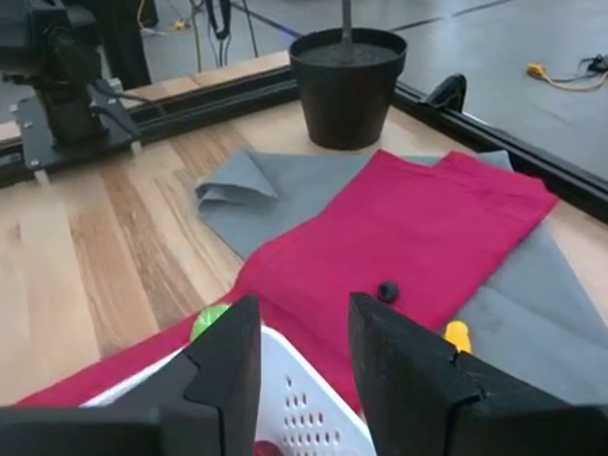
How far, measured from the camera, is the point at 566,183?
0.414 m

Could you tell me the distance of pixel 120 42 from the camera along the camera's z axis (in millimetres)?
759

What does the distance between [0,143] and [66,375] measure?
0.356 m

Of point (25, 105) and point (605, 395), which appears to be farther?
point (25, 105)

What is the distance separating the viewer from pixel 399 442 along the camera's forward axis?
7.8 centimetres

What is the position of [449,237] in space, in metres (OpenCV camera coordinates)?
(0.113, 0.007, 0.367)

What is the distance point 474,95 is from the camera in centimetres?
257.4

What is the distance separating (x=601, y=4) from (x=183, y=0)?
3.233m

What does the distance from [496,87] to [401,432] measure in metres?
2.906

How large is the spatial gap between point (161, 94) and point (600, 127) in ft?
7.576

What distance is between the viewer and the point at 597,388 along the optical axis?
10.62 inches

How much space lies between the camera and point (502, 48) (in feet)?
10.167

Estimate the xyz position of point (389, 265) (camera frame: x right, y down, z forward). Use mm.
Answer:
(63, 28, 348)

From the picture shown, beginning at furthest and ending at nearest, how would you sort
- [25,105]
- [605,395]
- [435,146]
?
1. [25,105]
2. [435,146]
3. [605,395]

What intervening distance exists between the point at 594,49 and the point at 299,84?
327.0 cm

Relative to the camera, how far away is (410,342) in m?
0.080

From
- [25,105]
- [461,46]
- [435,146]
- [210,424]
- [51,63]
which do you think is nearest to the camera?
[210,424]

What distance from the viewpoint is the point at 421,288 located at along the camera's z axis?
32.8 cm

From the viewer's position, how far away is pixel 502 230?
366 millimetres

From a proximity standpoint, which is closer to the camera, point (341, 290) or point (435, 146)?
point (341, 290)

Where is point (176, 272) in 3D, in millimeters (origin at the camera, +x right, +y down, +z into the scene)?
(-104, 36, 362)

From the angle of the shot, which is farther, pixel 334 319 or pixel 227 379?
pixel 334 319

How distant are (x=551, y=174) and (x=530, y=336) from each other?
0.185 m
